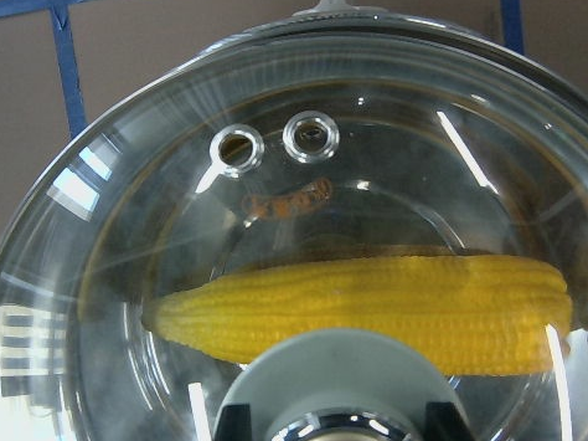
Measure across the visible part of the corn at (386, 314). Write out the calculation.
True size ≈ 17.2 cm
Opposite edges: (145, 314), (570, 314)
Apparent size = 570 - 145 = 425 px
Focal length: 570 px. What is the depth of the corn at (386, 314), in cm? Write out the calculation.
Depth = focal length · true size / apparent size = 570 · 17.2 / 425 = 23.1 cm
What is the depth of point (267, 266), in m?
0.269
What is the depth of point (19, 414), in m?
0.199
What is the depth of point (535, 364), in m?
0.228
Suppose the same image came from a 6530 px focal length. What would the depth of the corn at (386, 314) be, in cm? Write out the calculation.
Depth = focal length · true size / apparent size = 6530 · 17.2 / 425 = 264.3 cm
